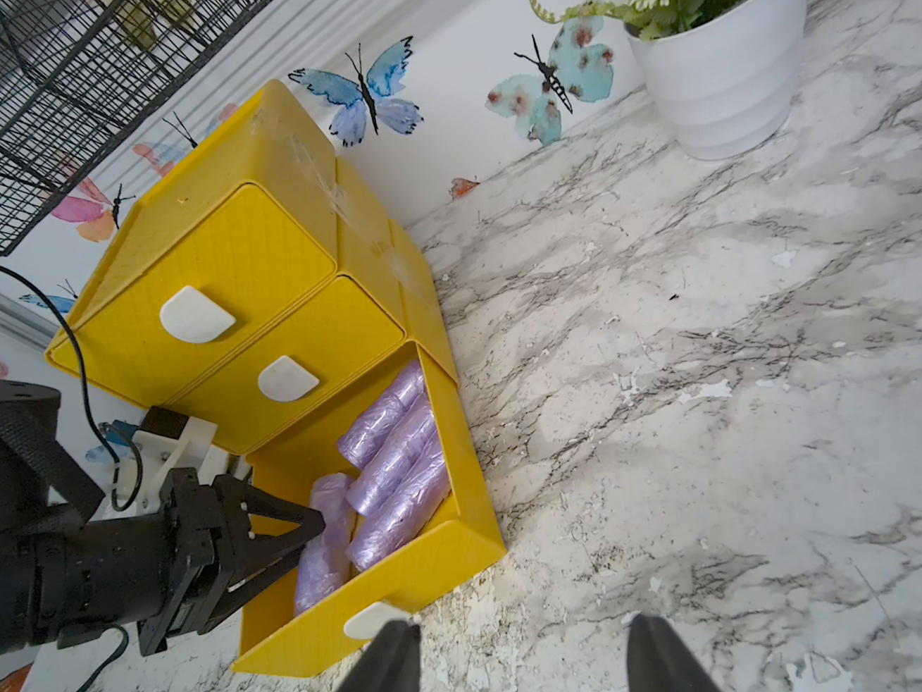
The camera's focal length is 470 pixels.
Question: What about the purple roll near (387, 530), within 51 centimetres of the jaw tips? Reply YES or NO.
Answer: YES

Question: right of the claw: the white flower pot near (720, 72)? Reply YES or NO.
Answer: YES

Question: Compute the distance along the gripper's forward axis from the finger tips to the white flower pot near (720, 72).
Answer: 34.3 centimetres

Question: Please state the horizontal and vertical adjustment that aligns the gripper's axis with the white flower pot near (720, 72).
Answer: 15.1 centimetres right, then 12.1 centimetres up

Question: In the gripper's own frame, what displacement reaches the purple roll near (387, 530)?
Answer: 9.0 centimetres left, then 15.4 centimetres down, then 19.5 centimetres forward

